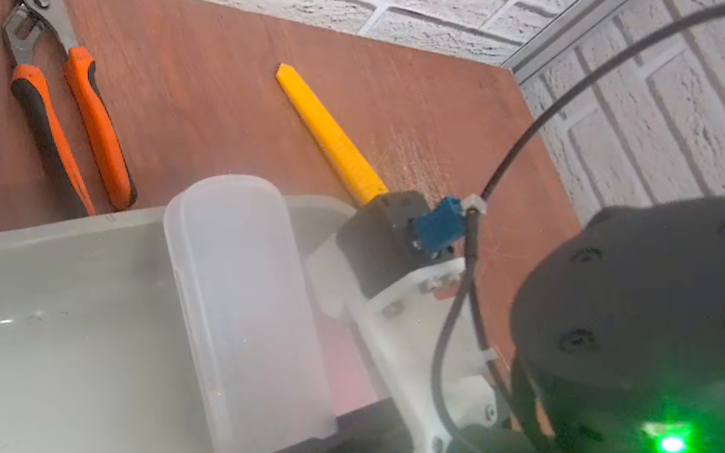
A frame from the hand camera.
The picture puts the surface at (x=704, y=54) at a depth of 76.2 cm.
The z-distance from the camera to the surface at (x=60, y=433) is 25.2 cm.
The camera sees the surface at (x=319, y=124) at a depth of 51.4 cm.
